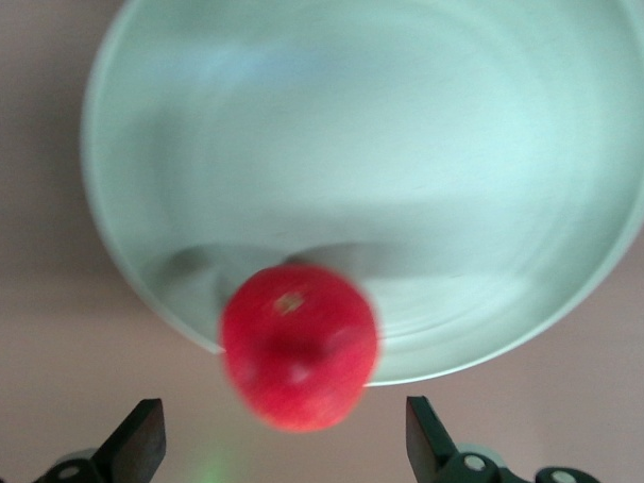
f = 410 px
What's the move from fingertips to the green plate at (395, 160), per gripper axis? Use a full sentence.
Answer:
In the tool frame, the green plate is offset from the fingertips by 48 millimetres to the right, 100 millimetres up and 28 millimetres forward.
Quick sanity check: is the bright red fruit closer than 10 millimetres to the end effector tips? (yes/no)
Answer:
no
